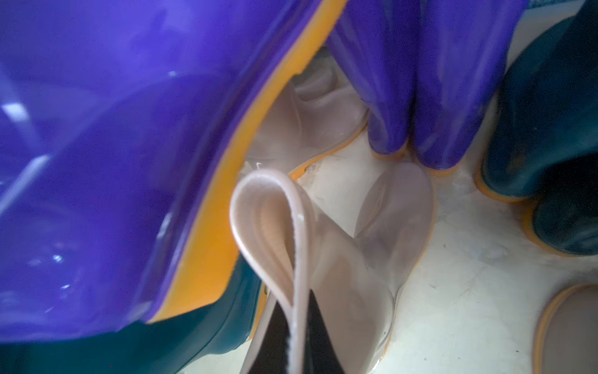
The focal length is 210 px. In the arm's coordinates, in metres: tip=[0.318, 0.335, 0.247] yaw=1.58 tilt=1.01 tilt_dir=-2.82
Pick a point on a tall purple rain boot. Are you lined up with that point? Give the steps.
Tall purple rain boot: pixel (372, 40)
Going straight down, the gripper lands at: (371, 302)
Error right in the image: about 0.055 m
Error up in the image: about 0.160 m
Image right, in the arm's axes = (cos(yaw), sin(yaw)) = (cos(1.58), sin(1.58)) = (-0.009, 1.000)
Image up, in the arm's axes = (-sin(yaw), cos(yaw)) = (-1.000, -0.009)
Move = error right * image right + error up * image up = 0.055 * (-0.009, 1.000) + 0.160 * (-1.000, -0.009) = (-0.160, 0.054) m
Goal = tip + move = (0.318, 0.335) + (-0.160, 0.054) = (0.158, 0.389) m
Length of the move = sqrt((-0.160)^2 + 0.054^2) = 0.169 m
Lined up (within 0.02 m)? 0.169 >= 0.02, so no
